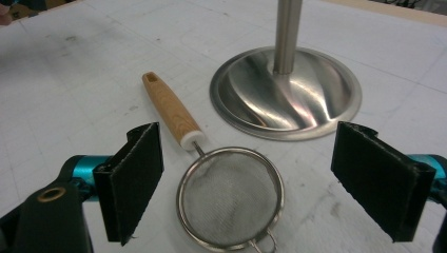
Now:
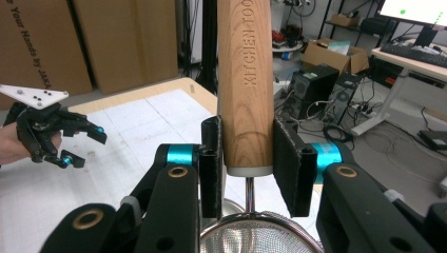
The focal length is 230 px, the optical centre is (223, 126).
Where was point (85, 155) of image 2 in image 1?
[63, 41]
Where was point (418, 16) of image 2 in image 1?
out of view
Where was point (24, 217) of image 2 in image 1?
out of view
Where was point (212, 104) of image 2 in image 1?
out of view
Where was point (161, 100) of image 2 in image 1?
out of view
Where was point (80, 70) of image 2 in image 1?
hidden
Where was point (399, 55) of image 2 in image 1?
out of view
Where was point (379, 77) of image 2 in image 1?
out of view
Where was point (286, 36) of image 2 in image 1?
out of view
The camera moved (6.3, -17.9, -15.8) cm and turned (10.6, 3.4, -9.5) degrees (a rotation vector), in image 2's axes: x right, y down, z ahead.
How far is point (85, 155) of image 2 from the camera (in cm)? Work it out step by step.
In image 1: (63, 41)
Lens distortion: small
Corrected for the turn = (63, 41) rotated by (-10.6, -3.4, 9.5) degrees = (65, 59)
Disparity in y = 59 - 155 = -96 px
Pixels from centre = 59 - 126 = -67 px
Depth = (focal length × move down - pixels from centre × move ahead) / disparity = (230 × (-17.9) - (-67) × (-15.8)) / (-96) = (-4117 - 1058.6) / (-96) = -5175.6 / (-96) = 53.9 cm
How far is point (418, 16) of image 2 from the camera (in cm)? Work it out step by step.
In image 1: out of view, so can't triangulate
Depth ≈ 124.7 cm
